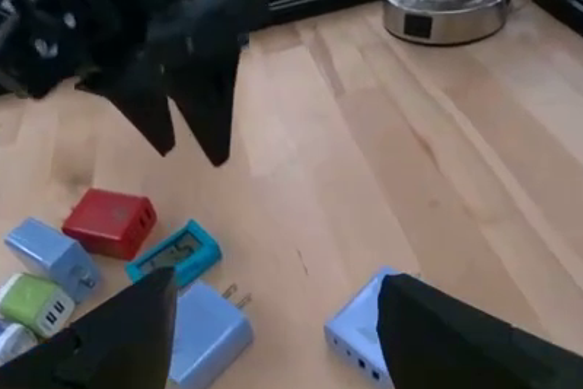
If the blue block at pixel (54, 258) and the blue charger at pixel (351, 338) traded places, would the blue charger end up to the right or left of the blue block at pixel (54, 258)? Left.
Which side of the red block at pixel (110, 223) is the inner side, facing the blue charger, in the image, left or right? Right.
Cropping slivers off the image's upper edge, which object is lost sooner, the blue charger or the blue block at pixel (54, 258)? The blue block.
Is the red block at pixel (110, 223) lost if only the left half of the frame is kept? No.
